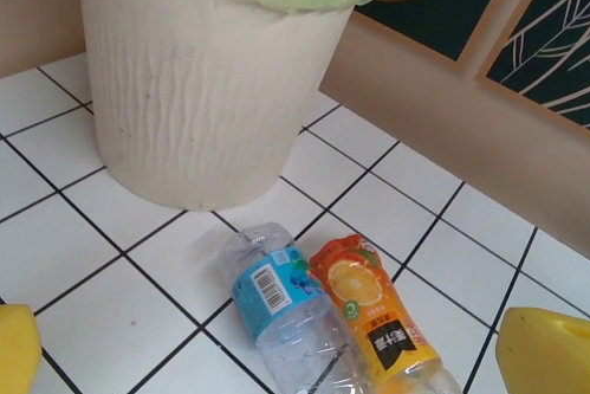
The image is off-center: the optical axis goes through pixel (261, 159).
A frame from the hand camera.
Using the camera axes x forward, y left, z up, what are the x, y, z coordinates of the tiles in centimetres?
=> (37.4, 12.1, -13.6)
